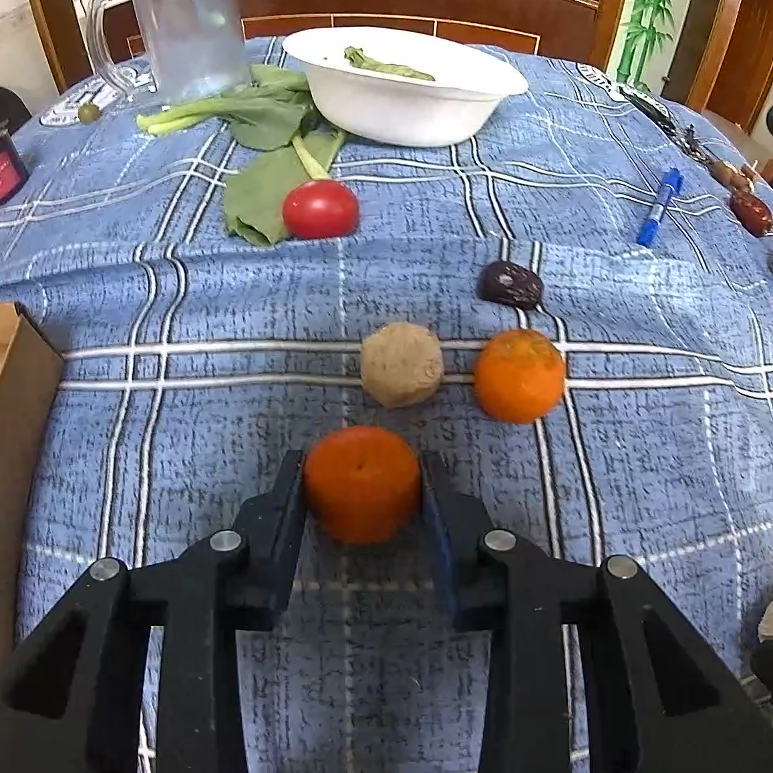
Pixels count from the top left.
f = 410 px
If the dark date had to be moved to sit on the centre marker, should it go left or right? left
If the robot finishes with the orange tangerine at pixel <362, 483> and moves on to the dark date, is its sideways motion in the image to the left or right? right
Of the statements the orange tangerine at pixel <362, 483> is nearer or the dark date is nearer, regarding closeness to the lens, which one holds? the orange tangerine is nearer
